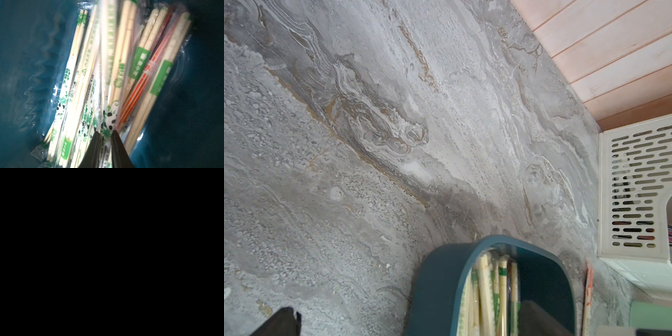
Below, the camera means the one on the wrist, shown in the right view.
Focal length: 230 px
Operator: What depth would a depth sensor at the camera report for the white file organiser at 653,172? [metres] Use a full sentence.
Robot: The white file organiser at 653,172 has a depth from the camera of 0.467 m.
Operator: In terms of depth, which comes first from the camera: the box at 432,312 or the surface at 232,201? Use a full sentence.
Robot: The nearer to the camera, of the box at 432,312 and the surface at 232,201, is the surface at 232,201.
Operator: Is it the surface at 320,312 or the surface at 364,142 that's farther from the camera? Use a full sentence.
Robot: Between the surface at 320,312 and the surface at 364,142, the greater distance from the camera belongs to the surface at 364,142.
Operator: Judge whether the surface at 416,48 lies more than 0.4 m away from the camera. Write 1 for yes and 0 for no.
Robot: 0
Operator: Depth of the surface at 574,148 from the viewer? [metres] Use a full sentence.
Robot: Looking through the camera, the surface at 574,148 is about 0.468 m away.
